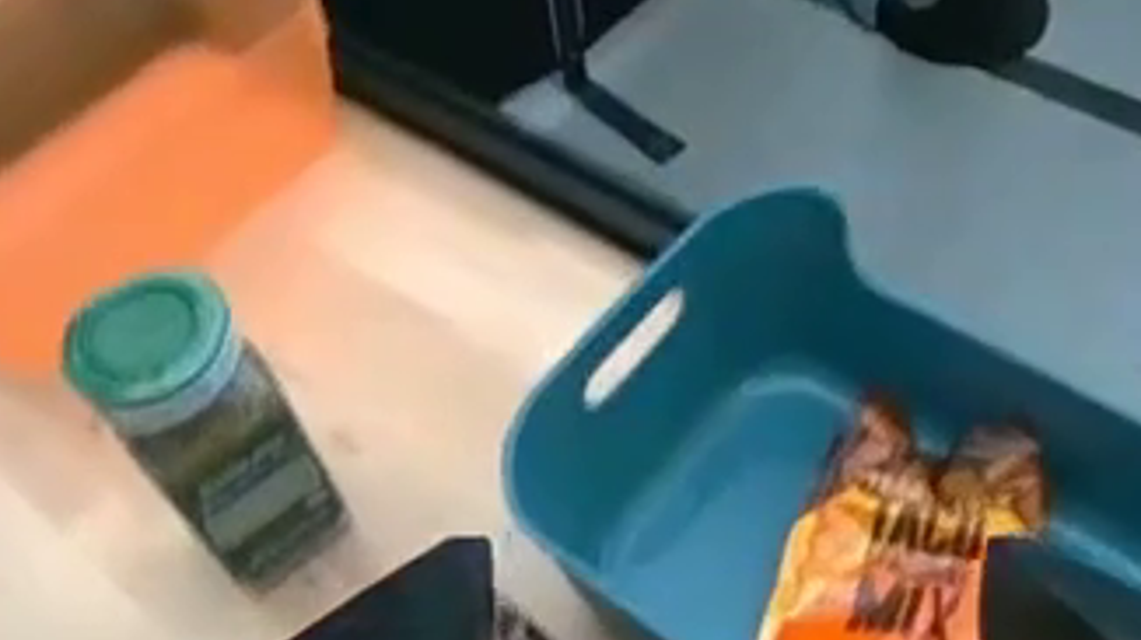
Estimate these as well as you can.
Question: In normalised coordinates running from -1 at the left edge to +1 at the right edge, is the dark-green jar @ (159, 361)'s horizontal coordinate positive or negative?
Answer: negative

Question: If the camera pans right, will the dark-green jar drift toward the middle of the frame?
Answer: no

